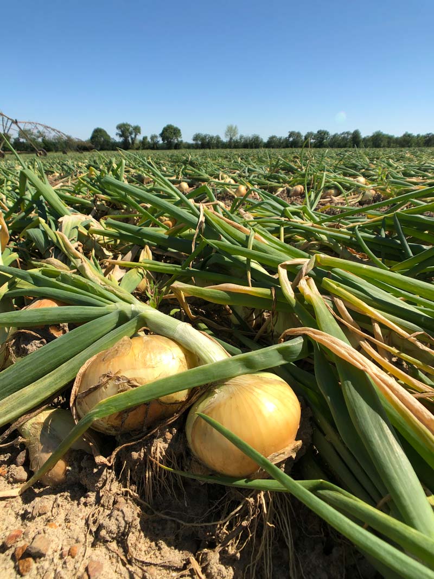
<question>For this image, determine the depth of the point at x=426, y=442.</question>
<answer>about 8.2 in</answer>
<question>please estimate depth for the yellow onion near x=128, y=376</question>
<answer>about 11.0 in</answer>
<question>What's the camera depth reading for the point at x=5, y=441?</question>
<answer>about 13.3 in</answer>
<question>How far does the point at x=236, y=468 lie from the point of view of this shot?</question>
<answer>about 9.7 in</answer>
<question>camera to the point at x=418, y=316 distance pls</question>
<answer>about 11.5 in</answer>
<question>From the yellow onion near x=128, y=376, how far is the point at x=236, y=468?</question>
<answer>about 3.8 in</answer>
